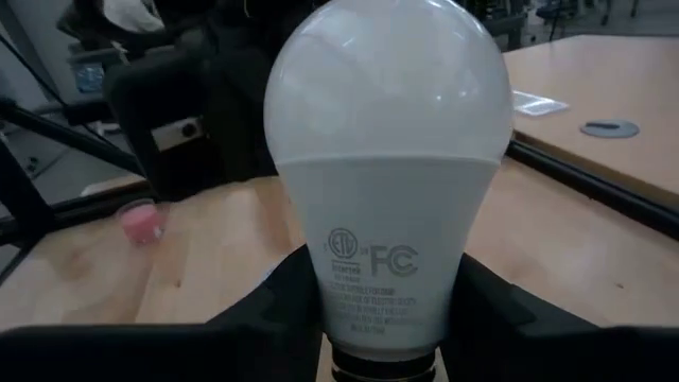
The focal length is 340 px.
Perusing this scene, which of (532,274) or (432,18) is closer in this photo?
(432,18)

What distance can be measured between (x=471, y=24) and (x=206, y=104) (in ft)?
0.397

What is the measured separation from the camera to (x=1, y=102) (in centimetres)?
46.8

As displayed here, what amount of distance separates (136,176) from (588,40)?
1333mm

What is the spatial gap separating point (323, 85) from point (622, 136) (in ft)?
2.005

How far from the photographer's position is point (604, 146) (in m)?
0.487

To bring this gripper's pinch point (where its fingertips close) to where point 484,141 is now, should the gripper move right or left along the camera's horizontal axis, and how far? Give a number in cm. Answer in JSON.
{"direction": "right", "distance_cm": 1.8}

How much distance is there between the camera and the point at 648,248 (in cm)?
31.5

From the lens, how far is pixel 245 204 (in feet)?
1.745

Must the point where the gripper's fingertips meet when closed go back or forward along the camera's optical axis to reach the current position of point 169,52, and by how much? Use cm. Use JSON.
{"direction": "forward", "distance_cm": 3.8}

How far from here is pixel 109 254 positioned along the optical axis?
0.474 metres

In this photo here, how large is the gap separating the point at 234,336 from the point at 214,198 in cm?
56.3

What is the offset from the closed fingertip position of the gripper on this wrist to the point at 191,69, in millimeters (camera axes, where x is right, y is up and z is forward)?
(-75, 71, 37)

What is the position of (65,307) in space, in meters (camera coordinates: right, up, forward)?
(-0.317, -0.132, 0.390)

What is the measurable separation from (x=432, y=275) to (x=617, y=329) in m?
0.039

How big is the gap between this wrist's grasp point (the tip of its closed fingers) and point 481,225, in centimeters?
31.6

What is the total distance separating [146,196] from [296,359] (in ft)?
2.045

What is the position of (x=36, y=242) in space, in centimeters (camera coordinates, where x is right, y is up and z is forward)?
(-48.5, -8.0, 54.1)

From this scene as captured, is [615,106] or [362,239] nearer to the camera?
[362,239]

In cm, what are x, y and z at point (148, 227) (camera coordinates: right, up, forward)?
(-27.1, -4.9, 47.9)

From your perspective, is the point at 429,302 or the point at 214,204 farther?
the point at 214,204

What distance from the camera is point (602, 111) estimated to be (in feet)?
1.952

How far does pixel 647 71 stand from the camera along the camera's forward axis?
2.423ft

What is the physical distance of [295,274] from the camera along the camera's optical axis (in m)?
0.079

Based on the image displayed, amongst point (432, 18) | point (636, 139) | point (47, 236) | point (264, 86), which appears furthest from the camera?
point (47, 236)

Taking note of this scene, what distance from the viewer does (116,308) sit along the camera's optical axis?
373 mm

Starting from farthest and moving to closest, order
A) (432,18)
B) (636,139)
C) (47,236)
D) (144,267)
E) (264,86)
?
(47,236) → (636,139) → (144,267) → (264,86) → (432,18)
